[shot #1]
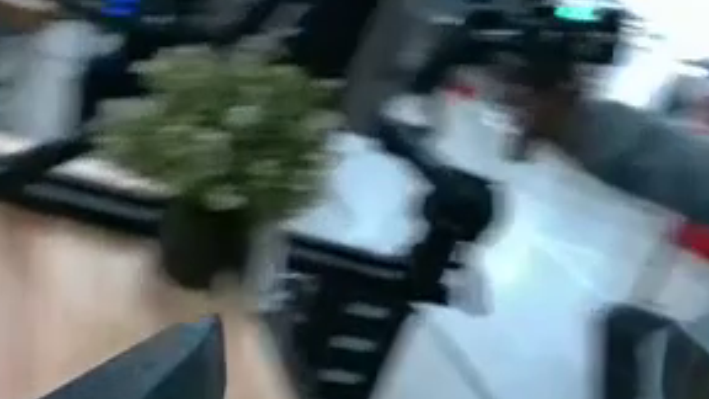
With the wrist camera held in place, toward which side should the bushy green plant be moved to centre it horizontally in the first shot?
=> Right
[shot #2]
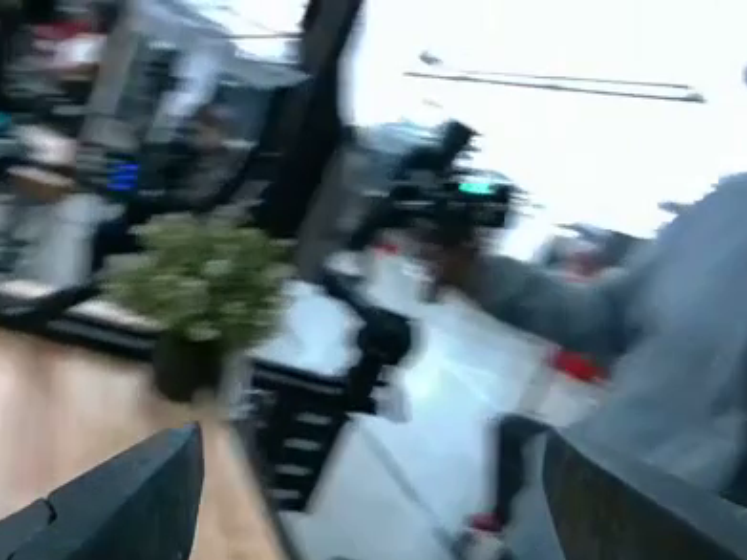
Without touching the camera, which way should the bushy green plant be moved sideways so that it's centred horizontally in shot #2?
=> Right
